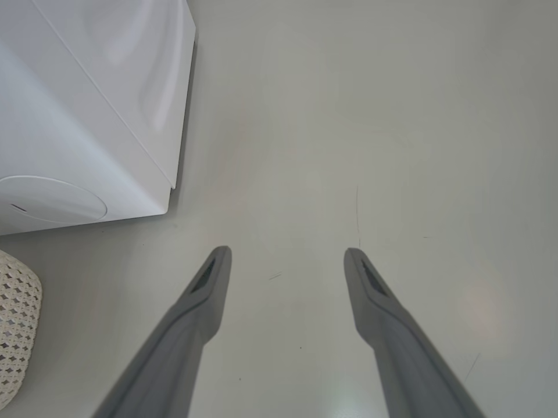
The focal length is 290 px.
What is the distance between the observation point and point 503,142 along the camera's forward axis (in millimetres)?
322

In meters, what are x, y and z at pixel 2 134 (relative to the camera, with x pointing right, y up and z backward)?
(-0.215, 0.058, -0.209)

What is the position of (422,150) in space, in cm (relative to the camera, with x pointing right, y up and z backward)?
(17.3, 7.1, -33.6)

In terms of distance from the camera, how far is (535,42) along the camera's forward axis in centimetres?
38.7

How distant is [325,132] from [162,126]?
20.4 centimetres

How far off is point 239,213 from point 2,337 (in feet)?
0.89

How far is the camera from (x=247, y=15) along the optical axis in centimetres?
52.9

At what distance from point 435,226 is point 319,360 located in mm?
178

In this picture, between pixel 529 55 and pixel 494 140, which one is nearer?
pixel 494 140

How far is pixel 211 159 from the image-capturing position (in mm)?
385

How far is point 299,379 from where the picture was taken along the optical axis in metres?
0.25

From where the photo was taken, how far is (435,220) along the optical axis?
0.30m

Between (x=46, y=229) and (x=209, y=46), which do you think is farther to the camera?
(x=209, y=46)

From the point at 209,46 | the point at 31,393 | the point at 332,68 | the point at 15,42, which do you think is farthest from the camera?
the point at 209,46

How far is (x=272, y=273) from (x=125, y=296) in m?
0.17

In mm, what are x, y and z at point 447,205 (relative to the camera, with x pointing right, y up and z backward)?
(182, 3, -301)

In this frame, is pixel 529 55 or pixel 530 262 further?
pixel 529 55

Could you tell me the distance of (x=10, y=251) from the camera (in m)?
0.37

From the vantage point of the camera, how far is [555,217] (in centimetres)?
27.5

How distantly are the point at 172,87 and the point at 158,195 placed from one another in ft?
0.54

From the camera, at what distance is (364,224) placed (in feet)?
1.01

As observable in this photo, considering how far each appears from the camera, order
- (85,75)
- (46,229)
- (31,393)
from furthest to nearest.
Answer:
1. (46,229)
2. (31,393)
3. (85,75)

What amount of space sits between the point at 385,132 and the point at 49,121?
34.4cm
